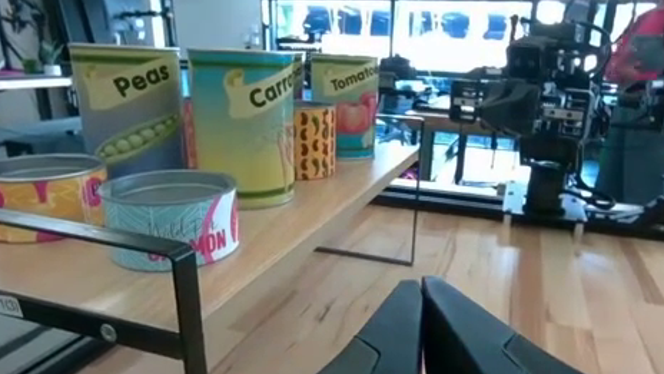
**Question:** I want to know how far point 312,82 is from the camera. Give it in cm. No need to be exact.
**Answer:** 45 cm

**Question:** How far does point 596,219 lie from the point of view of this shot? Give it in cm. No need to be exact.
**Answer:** 67 cm

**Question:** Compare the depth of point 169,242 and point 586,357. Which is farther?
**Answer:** Point 586,357

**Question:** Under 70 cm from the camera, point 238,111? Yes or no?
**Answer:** Yes

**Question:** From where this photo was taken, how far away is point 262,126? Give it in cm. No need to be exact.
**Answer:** 30 cm

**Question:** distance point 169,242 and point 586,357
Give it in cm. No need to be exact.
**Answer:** 38 cm

